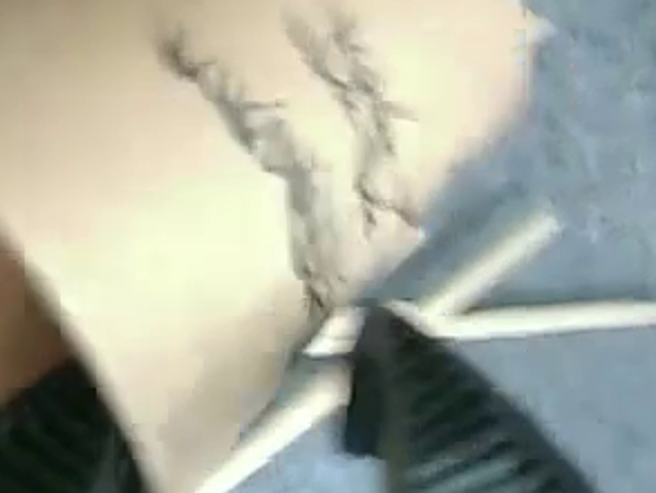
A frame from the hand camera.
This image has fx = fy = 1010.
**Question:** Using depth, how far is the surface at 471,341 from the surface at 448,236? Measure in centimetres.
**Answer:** 2.6 cm

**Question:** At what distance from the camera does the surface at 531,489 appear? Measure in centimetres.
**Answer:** 9.8 cm

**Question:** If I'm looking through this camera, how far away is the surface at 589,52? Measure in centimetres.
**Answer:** 24.5 cm

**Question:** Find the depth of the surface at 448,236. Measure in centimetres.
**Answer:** 22.9 cm

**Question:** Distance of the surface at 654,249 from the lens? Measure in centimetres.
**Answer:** 26.6 cm

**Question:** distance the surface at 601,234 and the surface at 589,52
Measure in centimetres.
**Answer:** 4.5 cm

